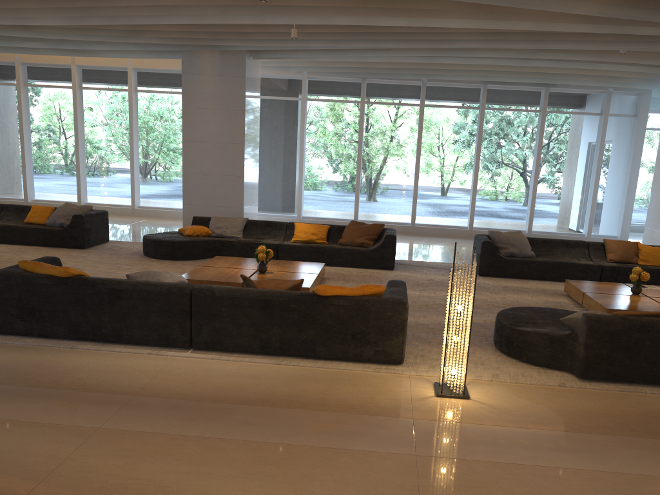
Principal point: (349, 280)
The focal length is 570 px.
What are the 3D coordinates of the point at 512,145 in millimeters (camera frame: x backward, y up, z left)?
(-13359, 3159, -3793)

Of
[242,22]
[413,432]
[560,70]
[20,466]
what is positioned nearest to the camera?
[20,466]

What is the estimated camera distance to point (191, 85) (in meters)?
11.0

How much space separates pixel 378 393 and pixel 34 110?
13440 millimetres

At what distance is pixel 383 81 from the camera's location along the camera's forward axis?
43.3 ft

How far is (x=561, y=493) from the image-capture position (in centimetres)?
318

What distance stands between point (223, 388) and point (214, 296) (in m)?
0.93

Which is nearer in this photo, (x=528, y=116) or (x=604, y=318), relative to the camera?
(x=604, y=318)

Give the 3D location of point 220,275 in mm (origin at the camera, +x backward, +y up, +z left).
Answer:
(-7091, 62, 1601)

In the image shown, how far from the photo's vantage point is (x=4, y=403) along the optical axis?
3.87m

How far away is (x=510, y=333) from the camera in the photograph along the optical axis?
5275 millimetres

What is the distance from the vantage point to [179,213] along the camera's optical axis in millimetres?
14048

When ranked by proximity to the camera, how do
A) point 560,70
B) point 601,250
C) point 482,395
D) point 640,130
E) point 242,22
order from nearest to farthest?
1. point 482,395
2. point 242,22
3. point 601,250
4. point 560,70
5. point 640,130

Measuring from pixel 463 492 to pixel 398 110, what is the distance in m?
11.5

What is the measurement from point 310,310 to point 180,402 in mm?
1342

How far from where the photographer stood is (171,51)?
11427mm

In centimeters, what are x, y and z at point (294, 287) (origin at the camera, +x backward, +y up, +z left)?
(-507, -6, 49)

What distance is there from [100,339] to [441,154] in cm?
1014

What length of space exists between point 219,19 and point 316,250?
3.63 m

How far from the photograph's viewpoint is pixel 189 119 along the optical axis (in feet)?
36.5

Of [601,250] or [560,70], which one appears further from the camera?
[560,70]

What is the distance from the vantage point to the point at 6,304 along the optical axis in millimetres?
5065

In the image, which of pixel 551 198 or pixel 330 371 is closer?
pixel 330 371
